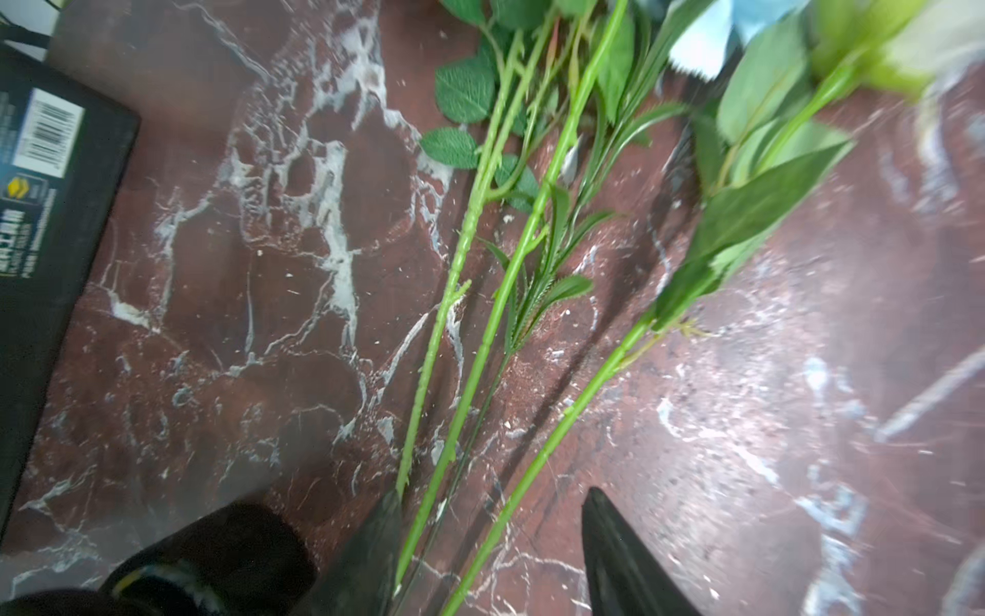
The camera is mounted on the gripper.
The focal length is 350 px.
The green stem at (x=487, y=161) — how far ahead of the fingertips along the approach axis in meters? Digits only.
0.118
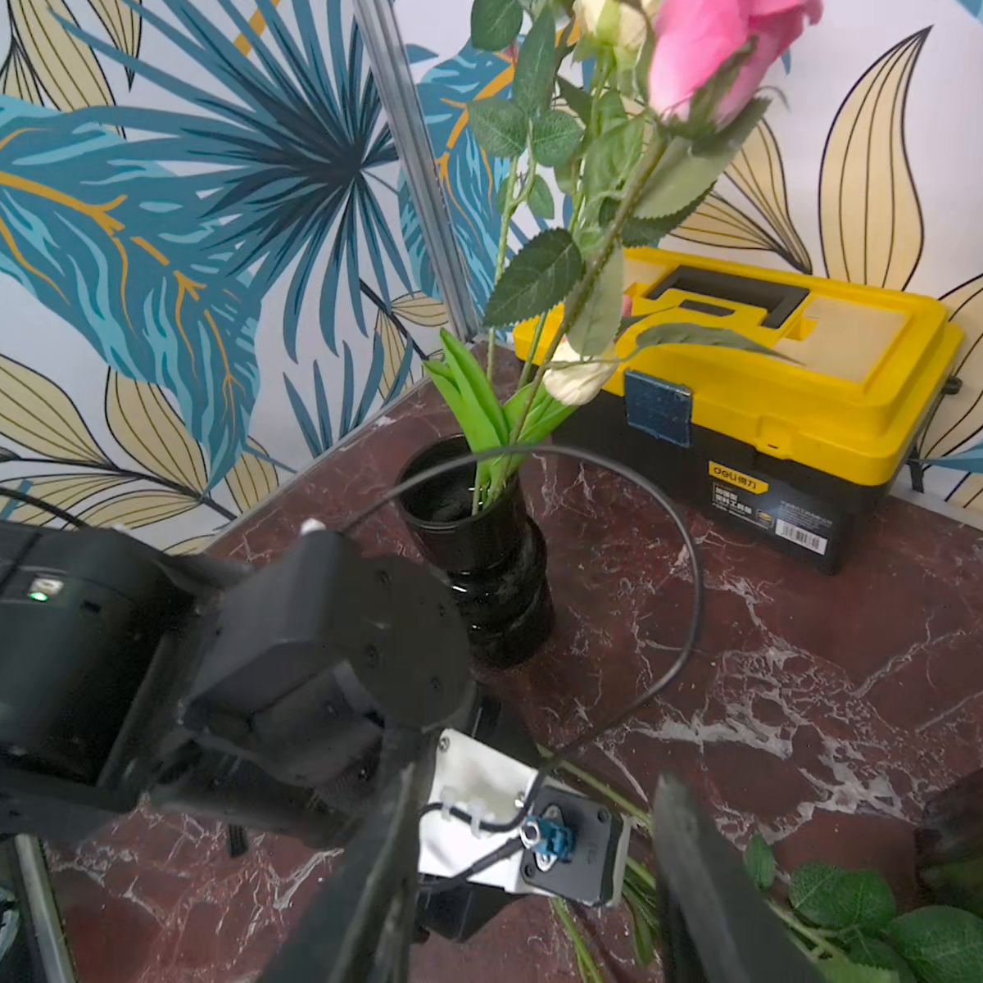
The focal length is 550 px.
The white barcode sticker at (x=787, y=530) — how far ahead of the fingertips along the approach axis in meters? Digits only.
0.355
